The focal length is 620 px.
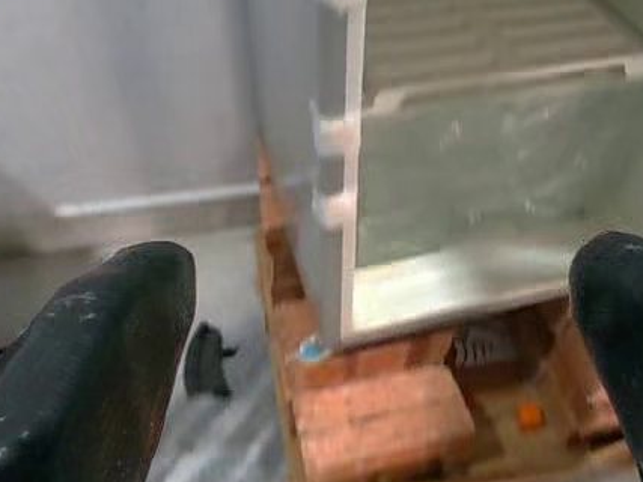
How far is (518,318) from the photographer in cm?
87.6

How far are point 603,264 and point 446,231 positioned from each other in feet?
2.085

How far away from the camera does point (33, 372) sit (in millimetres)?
63

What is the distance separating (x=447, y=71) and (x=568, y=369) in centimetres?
42.3

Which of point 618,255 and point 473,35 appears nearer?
point 618,255

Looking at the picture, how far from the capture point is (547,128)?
0.627 m

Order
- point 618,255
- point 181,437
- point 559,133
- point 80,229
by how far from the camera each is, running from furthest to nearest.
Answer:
1. point 80,229
2. point 181,437
3. point 559,133
4. point 618,255

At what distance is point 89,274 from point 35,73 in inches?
34.45

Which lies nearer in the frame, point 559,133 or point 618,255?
point 618,255

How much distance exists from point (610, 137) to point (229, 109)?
0.539 meters

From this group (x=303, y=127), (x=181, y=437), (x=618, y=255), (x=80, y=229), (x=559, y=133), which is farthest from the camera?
(x=80, y=229)

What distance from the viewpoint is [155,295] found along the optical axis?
84 millimetres

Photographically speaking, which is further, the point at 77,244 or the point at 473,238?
the point at 77,244

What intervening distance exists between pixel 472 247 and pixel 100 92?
0.561 metres

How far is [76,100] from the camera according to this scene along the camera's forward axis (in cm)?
88.0

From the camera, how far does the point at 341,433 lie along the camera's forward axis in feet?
2.322

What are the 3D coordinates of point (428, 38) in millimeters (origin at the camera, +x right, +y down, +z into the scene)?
(105, -199, 595)

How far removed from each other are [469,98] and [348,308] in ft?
0.787

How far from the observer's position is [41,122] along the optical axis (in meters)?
0.893

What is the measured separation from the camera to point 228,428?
845mm

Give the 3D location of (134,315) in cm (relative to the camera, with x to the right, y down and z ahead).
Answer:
(-2.3, 0.9, 7.6)

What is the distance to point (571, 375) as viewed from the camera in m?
0.754

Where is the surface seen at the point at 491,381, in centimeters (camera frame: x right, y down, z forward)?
(24.6, 20.3, 87.4)
